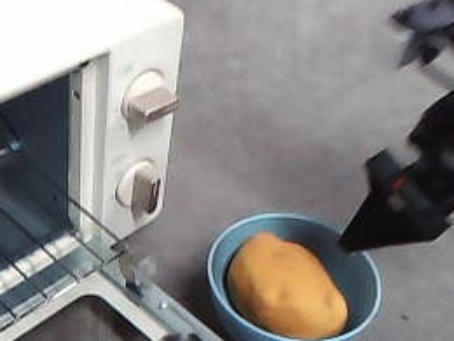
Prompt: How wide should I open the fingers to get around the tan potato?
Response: Probably around 8.5 cm.

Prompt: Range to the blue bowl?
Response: Depth: 56.6 cm.

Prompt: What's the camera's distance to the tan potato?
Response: The camera is 53.7 cm from the tan potato.

